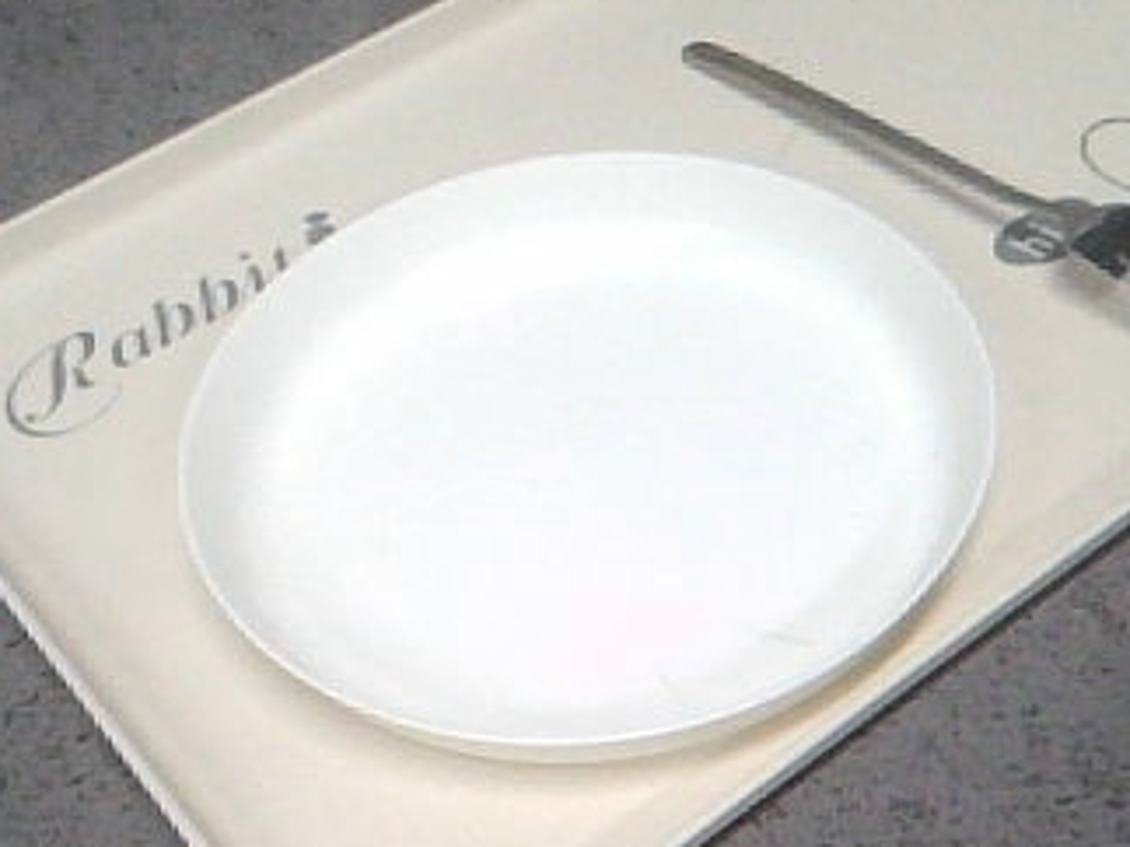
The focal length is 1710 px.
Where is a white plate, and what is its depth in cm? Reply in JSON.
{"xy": [582, 446], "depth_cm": 40.1}
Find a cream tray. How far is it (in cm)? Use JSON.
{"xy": [138, 421], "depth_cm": 42.4}
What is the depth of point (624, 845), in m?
0.336
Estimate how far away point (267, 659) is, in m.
0.373
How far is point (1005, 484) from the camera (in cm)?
38.6
